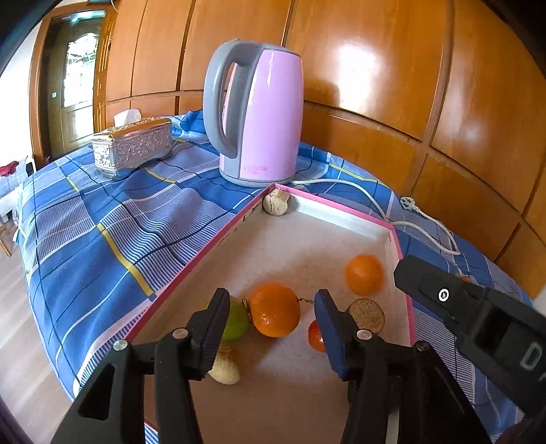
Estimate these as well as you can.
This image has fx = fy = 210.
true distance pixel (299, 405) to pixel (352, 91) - 21.0 inches
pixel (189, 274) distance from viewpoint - 6.0 inches
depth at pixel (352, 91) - 14.1 inches
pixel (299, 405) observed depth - 4.1 inches
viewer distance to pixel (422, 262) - 3.2 inches
